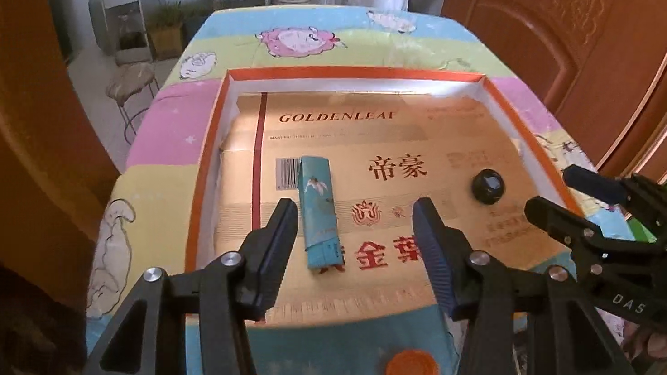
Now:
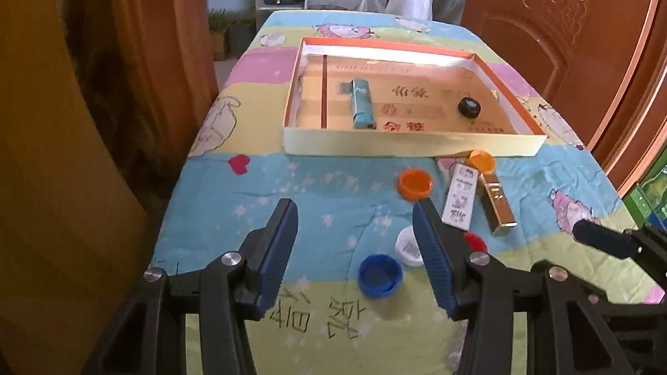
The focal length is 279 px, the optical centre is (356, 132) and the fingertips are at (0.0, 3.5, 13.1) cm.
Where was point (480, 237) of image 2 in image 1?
out of view
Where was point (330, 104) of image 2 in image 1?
[266, 211]
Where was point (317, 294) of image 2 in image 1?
out of view
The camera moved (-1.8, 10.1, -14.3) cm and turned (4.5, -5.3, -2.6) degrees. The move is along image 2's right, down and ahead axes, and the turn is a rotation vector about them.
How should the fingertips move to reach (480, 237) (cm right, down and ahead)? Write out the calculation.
Match in image 1: out of view, so can't triangulate
Estimated depth ≈ 19.4 cm
Right of the camera ≈ 9.8 cm
Down from the camera ≈ 8.3 cm
Offset = (right, down, depth) − fingertips = (9.8, 8.3, 19.4) − (0.0, 3.5, 13.1) = (9.8, 4.8, 6.3) cm
Between the fingers? no
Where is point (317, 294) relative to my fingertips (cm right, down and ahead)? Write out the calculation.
Match in image 1: out of view, so can't triangulate
Estimated depth ≈ 16.1 cm
Right of the camera ≈ -2.6 cm
Down from the camera ≈ 10.7 cm
Offset = (right, down, depth) − fingertips = (-2.6, 10.7, 16.1) − (0.0, 3.5, 13.1) = (-2.6, 7.2, 3.0) cm
Between the fingers? no
